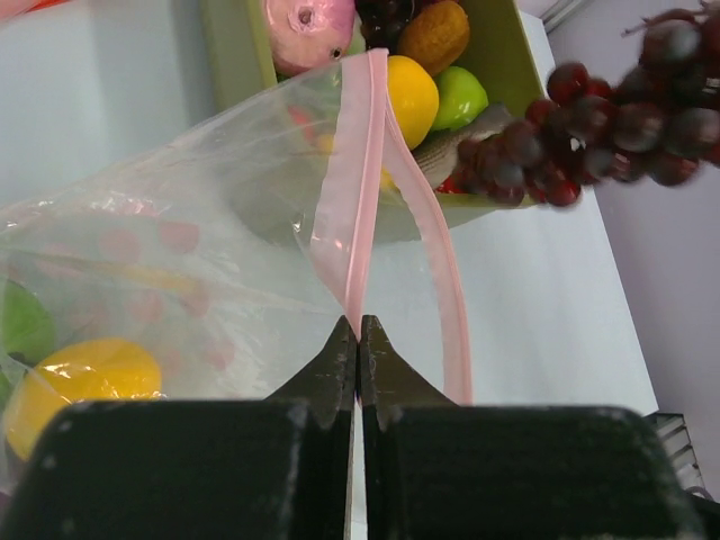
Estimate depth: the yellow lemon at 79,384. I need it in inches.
Around 10.0 inches
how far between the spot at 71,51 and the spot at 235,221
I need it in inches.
Around 7.2 inches
